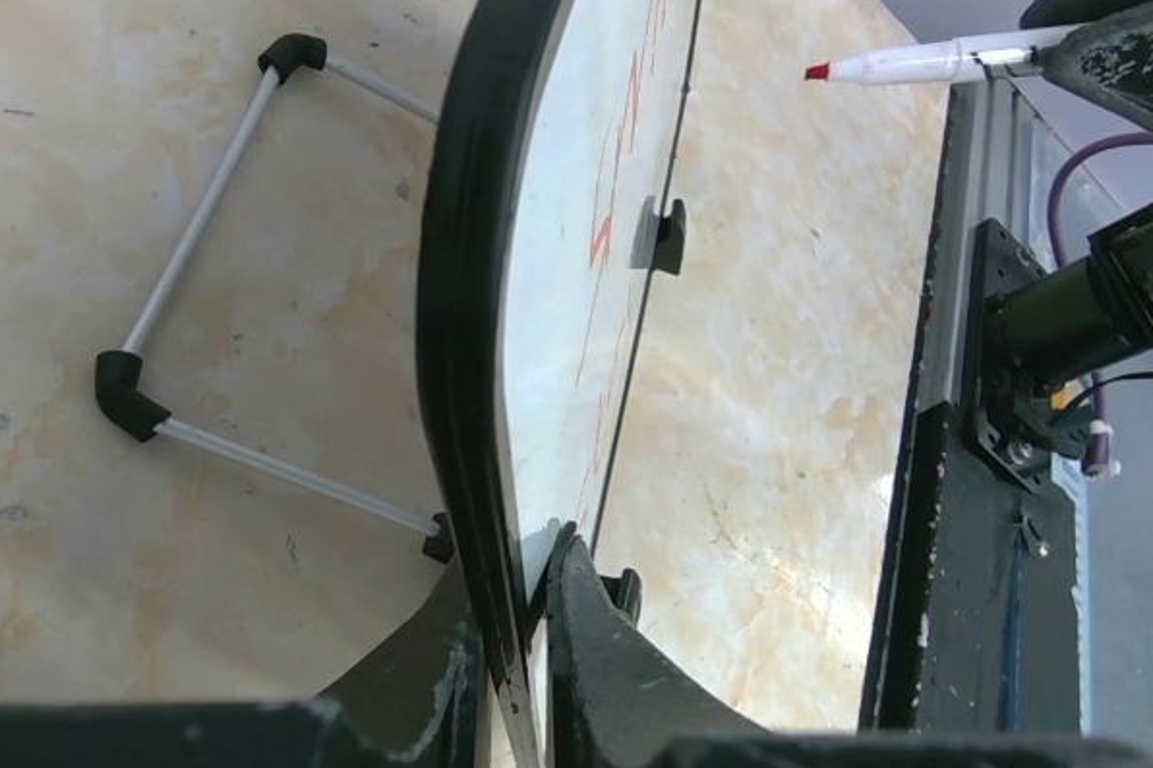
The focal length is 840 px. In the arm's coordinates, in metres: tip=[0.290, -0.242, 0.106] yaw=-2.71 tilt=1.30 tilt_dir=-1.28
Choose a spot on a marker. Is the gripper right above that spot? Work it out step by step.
Marker: pixel (995, 55)
Going straight down, the gripper lands at: (348, 648)
Offset right in the image ≈ 0.092 m
Offset up in the image ≈ 0.116 m
Image right, in the arm's axes = (cos(yaw), sin(yaw)) = (cos(-2.71), sin(-2.71)) = (-0.908, -0.418)
Image up, in the arm's axes = (-sin(yaw), cos(yaw)) = (0.418, -0.908)
Move = offset right × image right + offset up × image up = 0.092 × (-0.908, -0.418) + 0.116 × (0.418, -0.908) = (-0.035, -0.144) m
Target = tip + move = (0.290, -0.242) + (-0.035, -0.144) = (0.255, -0.386) m
Length of the move = √((-0.035)² + (-0.144)²) = 0.148 m
Lined up (within 0.02 m)? 0.148 ≥ 0.02, so no
